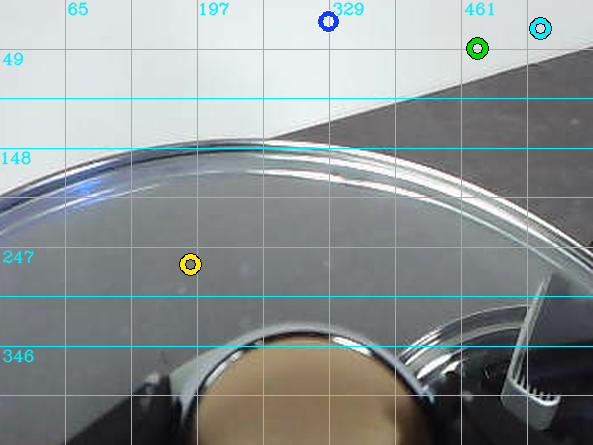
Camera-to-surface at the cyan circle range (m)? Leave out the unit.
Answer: 0.922
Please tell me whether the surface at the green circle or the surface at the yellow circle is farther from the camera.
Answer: surface at the green circle
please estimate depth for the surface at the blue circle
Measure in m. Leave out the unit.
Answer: 0.847
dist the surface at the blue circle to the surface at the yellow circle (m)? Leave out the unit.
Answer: 0.703
